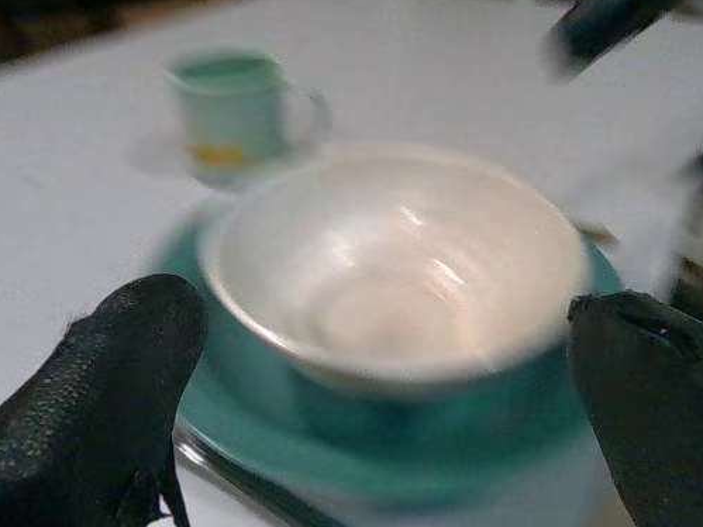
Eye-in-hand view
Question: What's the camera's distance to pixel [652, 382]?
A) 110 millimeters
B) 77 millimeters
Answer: B) 77 millimeters

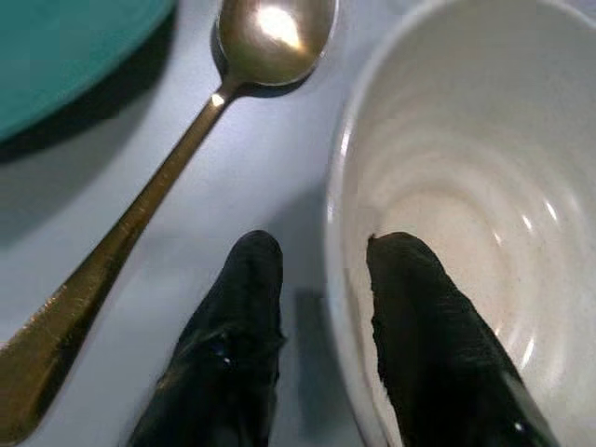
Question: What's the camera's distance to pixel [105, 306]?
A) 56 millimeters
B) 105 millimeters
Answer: B) 105 millimeters

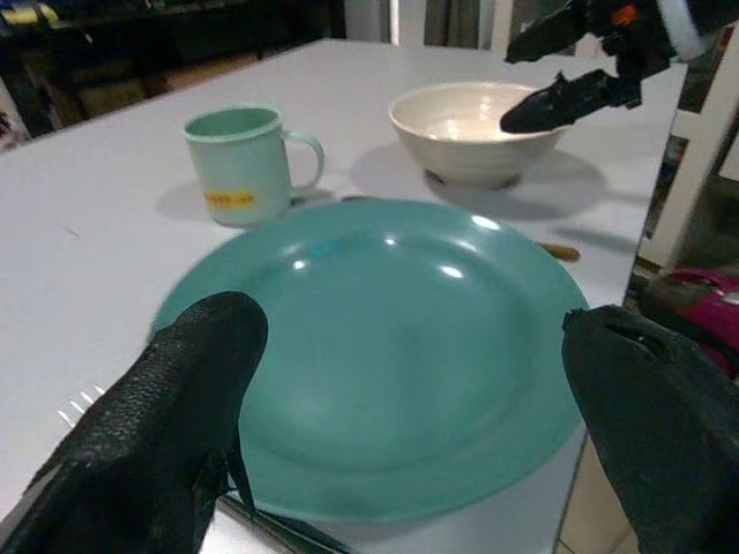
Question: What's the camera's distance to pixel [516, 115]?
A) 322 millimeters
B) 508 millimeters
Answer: A) 322 millimeters

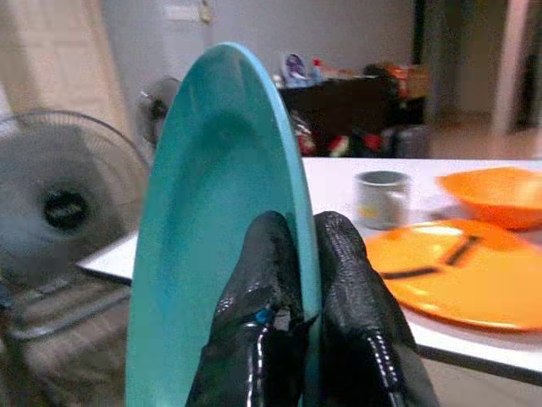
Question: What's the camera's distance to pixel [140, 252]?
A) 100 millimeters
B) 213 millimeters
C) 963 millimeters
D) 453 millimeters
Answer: B) 213 millimeters

